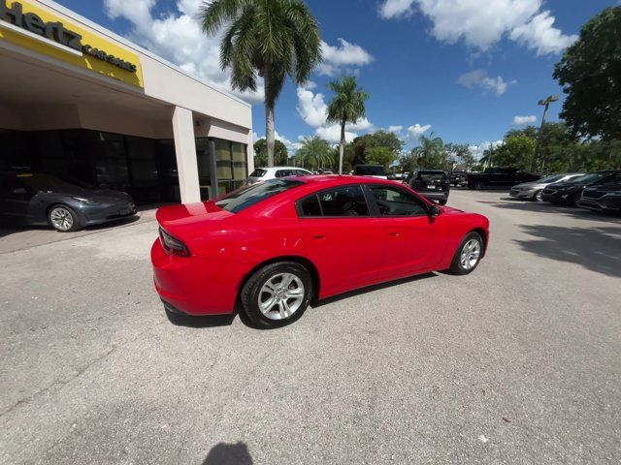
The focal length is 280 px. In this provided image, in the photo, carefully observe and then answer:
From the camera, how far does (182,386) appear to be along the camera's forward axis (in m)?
2.15

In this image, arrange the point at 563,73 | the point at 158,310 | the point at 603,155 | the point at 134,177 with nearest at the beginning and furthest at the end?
the point at 158,310, the point at 134,177, the point at 563,73, the point at 603,155

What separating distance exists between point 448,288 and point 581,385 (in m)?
1.72

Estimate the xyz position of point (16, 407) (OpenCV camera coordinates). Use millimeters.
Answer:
(-2002, 1191, 1931)

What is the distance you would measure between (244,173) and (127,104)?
6.48 meters

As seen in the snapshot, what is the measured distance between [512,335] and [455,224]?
5.23 ft

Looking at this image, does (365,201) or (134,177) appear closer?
(365,201)

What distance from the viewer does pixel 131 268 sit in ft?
14.7

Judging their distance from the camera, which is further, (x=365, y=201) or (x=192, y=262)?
(x=365, y=201)

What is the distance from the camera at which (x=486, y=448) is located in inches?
66.7

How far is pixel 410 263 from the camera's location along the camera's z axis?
11.9ft

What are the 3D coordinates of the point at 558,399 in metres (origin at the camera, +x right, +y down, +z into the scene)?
(1.78, 1.20, 2.04)

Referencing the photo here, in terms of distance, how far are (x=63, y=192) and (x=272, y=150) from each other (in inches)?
402

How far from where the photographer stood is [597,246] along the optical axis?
605cm

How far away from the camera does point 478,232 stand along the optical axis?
4.34m

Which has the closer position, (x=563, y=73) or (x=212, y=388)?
(x=212, y=388)

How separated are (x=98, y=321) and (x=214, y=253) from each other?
1.68m

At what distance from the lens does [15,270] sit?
14.2 feet

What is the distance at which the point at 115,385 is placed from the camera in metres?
2.15

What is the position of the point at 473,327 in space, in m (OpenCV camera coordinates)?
(1.67, 0.98, 2.92)

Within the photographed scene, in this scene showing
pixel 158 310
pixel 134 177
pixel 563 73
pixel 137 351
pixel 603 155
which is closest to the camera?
pixel 137 351

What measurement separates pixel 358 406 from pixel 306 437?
0.43 meters

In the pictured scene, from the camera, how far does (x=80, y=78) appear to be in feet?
22.0
